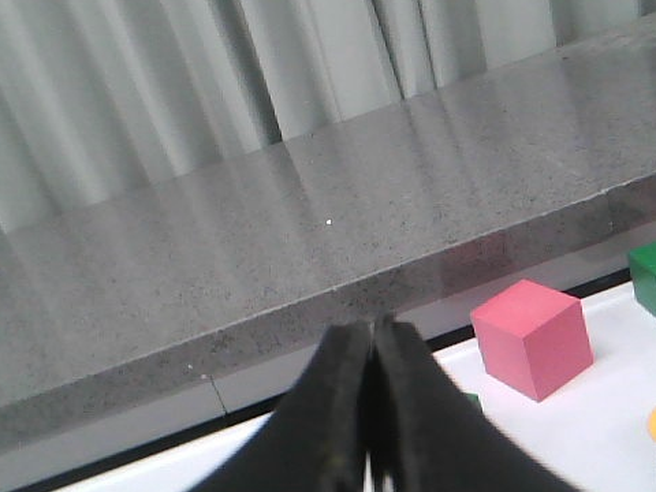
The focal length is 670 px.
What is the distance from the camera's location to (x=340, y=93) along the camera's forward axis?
1124mm

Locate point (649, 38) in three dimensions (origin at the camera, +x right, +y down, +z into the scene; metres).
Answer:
(0.483, -0.311, 0.973)

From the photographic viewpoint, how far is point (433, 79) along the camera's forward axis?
44.85 inches

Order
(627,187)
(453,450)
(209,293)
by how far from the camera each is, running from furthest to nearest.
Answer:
(209,293) → (627,187) → (453,450)

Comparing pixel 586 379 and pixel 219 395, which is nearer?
pixel 586 379

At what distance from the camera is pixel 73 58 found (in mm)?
1090

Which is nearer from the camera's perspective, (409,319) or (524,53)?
(409,319)

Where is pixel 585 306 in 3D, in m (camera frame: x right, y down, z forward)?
(0.226, 0.053, 0.581)

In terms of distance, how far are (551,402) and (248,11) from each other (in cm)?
80.0

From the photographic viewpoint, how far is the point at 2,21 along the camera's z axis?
41.05 inches

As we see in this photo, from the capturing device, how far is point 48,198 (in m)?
1.180

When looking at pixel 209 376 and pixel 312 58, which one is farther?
pixel 312 58

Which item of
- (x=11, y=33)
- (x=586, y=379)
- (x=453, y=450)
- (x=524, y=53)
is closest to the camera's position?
(x=453, y=450)

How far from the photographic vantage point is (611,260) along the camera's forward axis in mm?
583

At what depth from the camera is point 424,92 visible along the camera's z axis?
1.137 meters

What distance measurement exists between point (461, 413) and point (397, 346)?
2.3 cm

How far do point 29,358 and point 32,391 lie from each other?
75mm

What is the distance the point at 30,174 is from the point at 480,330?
0.905m

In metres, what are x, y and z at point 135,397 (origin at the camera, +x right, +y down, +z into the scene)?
(-0.159, 0.125, 0.579)

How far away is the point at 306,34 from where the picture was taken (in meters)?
1.096

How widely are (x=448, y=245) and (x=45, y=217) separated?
855 mm

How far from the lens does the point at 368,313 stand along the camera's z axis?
0.573 m
